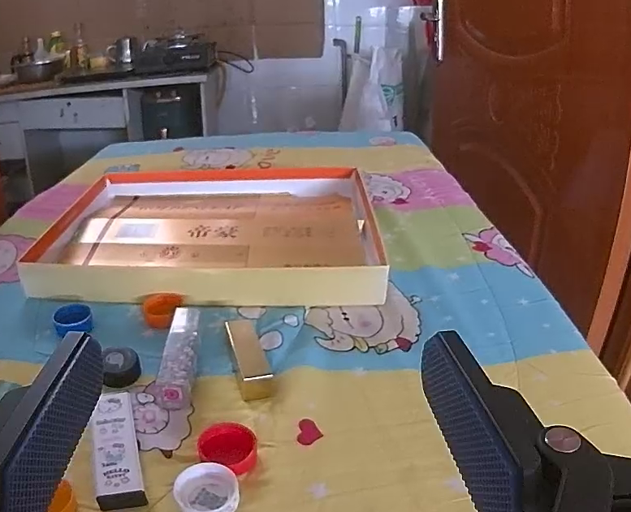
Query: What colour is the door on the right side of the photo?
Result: The door is reddish brown.
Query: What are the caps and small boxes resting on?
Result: They are on a table or similar flat surface covered with a colourful cloth printed with cartoon sheep.
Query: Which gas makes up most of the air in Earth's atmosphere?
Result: Nitrogen
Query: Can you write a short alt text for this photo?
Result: A gripper reaches over a table holding a shallow open box, several colourful bottle caps and a few small boxes.
Query: Distance of the gold box seen at (248, 360) from the lens?
Result: Approximately 29.9 cm.
Query: The point at (213, 56) or the white printed box seen at (120, 453): which one is farther away from the camera?
Result: the point at (213, 56)
